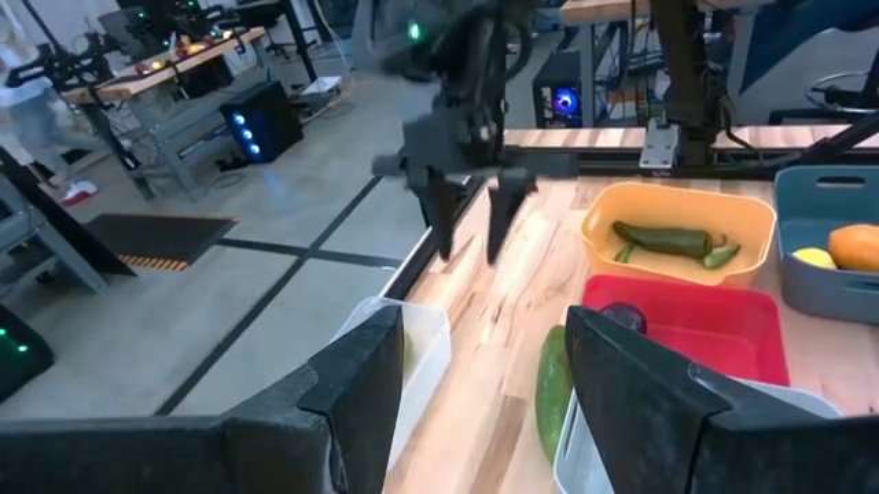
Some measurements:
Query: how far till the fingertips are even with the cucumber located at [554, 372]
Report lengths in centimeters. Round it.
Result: 29 cm.
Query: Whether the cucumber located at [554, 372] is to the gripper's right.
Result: Yes.
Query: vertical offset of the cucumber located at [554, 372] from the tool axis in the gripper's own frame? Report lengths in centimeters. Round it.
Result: Down by 22 cm.
